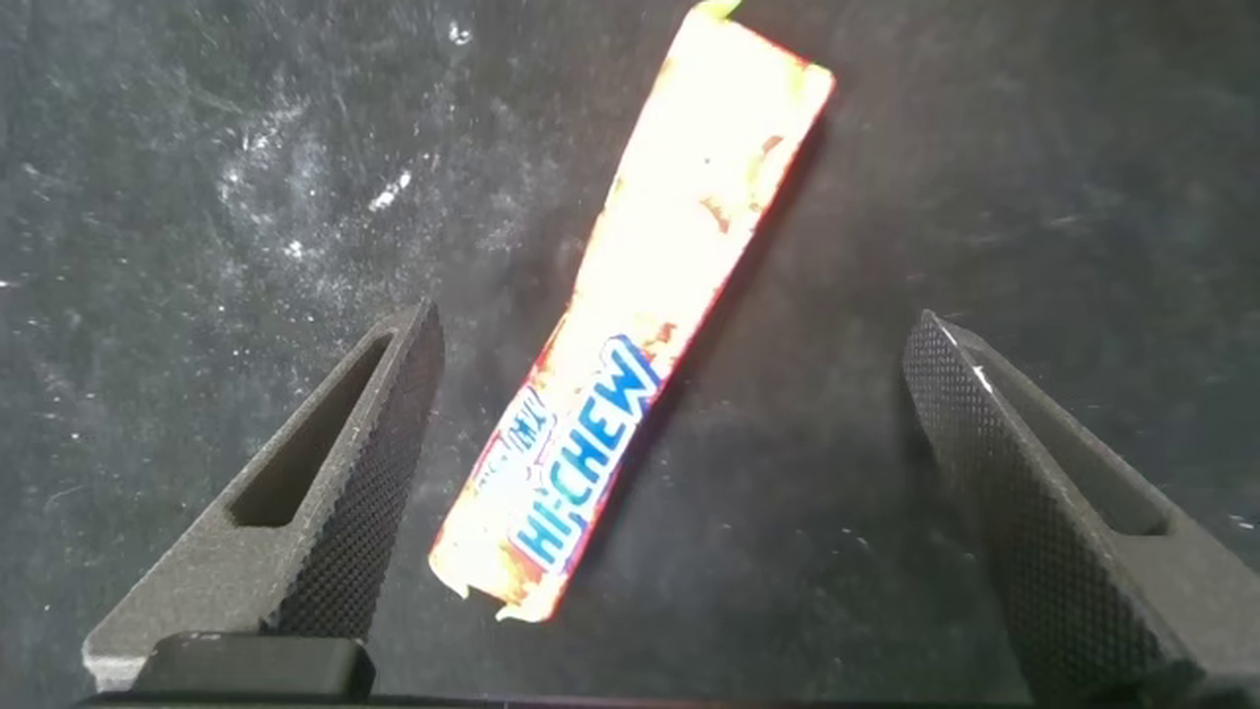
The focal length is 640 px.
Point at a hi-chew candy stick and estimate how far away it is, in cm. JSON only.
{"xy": [737, 99], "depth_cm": 11.7}
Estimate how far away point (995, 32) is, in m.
0.126
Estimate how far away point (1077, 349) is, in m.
0.137
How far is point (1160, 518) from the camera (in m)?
0.081
